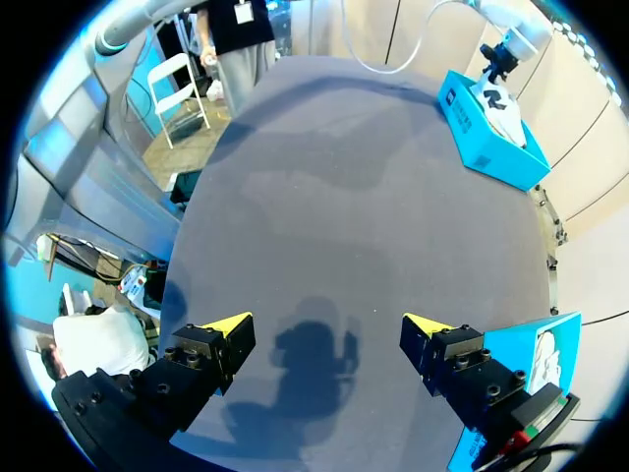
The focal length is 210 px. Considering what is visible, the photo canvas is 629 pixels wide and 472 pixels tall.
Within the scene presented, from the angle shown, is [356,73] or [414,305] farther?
[356,73]

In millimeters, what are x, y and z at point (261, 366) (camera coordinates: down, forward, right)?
(202, 280, -108)

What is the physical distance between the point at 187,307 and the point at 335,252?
294 mm

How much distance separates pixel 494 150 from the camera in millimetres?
348

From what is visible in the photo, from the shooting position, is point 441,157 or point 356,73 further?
point 356,73

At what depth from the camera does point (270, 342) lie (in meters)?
0.295

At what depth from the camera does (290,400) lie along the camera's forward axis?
0.859 ft

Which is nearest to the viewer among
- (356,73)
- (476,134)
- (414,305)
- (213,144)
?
(414,305)

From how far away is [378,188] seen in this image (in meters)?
0.396

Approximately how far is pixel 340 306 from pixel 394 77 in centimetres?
82.9

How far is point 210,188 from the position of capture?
384mm

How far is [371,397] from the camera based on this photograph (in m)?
0.267

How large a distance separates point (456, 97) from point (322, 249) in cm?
60.5

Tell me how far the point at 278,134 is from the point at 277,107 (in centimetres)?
12.6

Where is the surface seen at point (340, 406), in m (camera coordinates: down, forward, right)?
(0.271, 0.261, 0.020)

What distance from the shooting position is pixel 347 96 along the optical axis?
1.664ft

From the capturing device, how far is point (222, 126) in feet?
4.883

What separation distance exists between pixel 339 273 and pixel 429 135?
0.454 m

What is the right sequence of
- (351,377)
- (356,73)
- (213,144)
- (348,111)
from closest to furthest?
(351,377) < (348,111) < (356,73) < (213,144)

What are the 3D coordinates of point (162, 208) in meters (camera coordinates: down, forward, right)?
(-0.117, 0.552, -0.587)

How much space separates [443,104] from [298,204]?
2.017 feet

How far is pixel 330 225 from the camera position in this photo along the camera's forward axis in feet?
1.198

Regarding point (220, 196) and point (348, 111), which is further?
point (348, 111)
